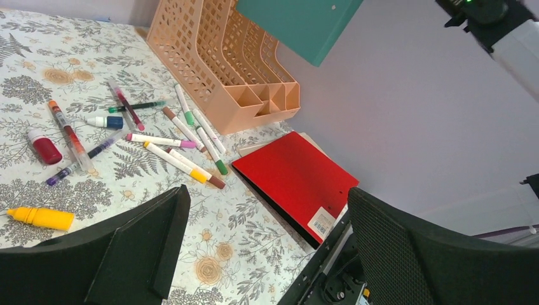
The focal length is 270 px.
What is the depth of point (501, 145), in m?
0.63
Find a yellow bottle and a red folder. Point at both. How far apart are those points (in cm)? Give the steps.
Yellow bottle: at (42, 217), depth ≈ 30.9 cm
Red folder: at (300, 181), depth ≈ 62.1 cm
Difference across the image ≈ 32.9 cm
Depth difference = 62.1 − 30.9 = 31.2 cm
Distance = √(difference across the image² + depth difference²) = √(32.9² + 31.2²) = 45.3 cm
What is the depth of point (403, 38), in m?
0.68
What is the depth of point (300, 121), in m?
0.89
